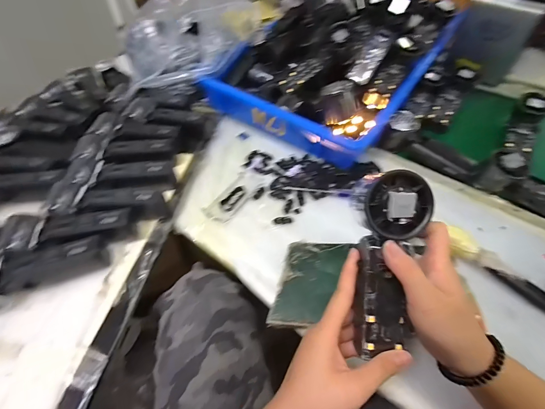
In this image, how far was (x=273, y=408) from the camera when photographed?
0.240m

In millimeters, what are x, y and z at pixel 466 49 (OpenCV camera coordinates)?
(428, -343, 633)

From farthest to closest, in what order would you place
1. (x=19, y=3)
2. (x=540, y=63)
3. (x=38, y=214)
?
(x=19, y=3) → (x=540, y=63) → (x=38, y=214)

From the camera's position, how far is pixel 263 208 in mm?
457

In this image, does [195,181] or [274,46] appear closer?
[195,181]

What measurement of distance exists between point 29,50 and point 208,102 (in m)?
1.017

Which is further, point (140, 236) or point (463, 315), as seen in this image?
point (140, 236)

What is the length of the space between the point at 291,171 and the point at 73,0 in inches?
49.58

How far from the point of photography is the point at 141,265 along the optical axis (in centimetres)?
39.7

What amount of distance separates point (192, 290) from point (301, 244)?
160 millimetres

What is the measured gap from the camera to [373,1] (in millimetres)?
565

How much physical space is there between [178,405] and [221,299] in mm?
127

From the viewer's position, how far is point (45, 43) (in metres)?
1.135

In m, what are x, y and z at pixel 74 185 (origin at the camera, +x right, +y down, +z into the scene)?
(-0.302, -0.029, 0.436)

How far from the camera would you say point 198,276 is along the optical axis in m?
0.403

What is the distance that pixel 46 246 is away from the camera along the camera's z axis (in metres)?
0.389

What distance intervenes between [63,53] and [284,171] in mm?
1254

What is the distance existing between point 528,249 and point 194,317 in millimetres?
465

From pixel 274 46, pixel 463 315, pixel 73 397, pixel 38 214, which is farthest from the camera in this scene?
pixel 274 46

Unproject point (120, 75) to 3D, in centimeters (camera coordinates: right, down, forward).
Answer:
(-36.0, -30.7, 68.0)

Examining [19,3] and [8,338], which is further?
[19,3]

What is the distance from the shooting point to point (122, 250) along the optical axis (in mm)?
409

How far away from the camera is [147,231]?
42.7 cm
